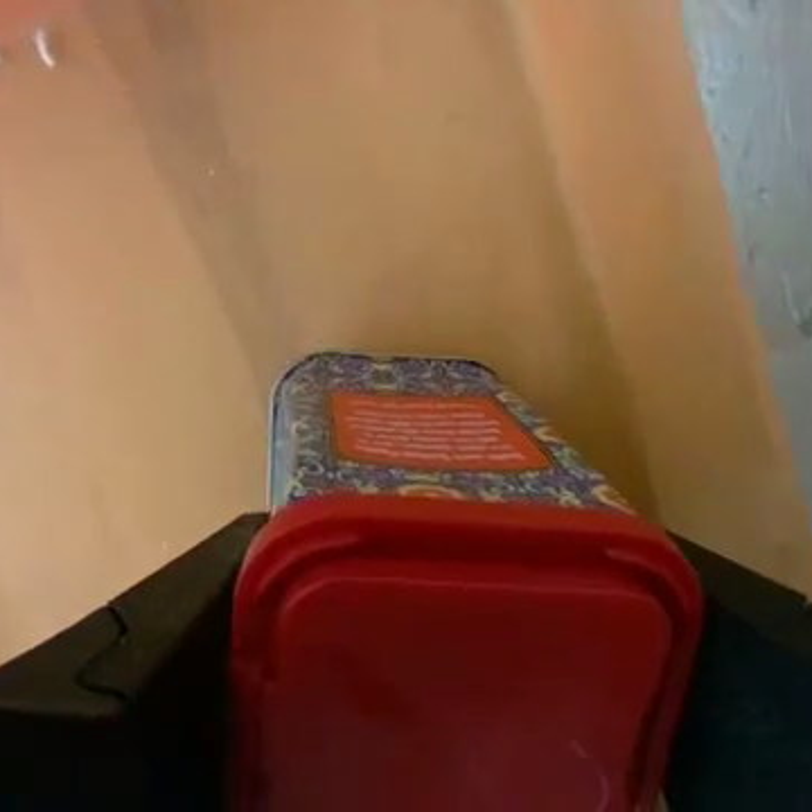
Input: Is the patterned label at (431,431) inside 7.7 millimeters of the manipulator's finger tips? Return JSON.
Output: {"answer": false}
